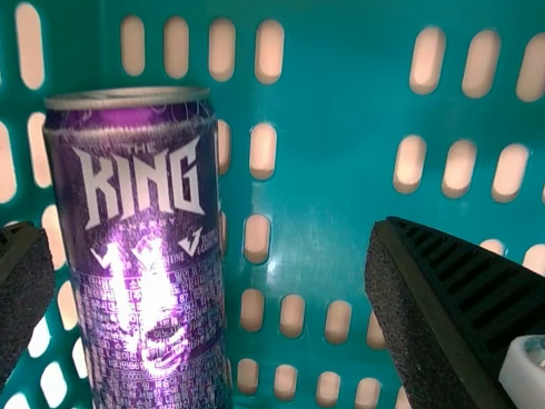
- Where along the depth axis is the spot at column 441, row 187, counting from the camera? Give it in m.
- I'd say 0.168 m.
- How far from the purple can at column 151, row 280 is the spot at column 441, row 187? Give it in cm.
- About 11.1 cm.
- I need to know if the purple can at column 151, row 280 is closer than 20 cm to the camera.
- yep
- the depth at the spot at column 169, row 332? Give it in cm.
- Depth: 14.0 cm.
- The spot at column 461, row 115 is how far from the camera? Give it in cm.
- It's 15.9 cm away.
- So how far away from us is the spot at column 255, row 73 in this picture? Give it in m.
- Close to 0.160 m.
